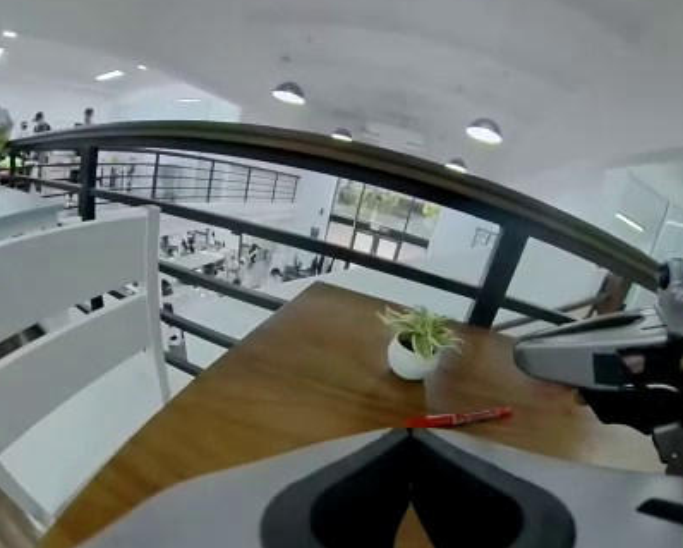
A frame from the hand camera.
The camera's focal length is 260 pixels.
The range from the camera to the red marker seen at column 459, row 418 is 217 mm.
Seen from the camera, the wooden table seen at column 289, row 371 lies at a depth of 266 mm.
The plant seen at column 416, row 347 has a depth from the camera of 249 mm.
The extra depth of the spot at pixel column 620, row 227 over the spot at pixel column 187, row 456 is 1930 mm.
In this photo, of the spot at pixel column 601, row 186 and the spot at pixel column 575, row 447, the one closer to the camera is the spot at pixel column 575, row 447.
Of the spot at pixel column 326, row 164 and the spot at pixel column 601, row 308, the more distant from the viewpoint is the spot at pixel column 601, row 308.
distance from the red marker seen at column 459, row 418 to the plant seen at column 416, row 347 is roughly 87 mm
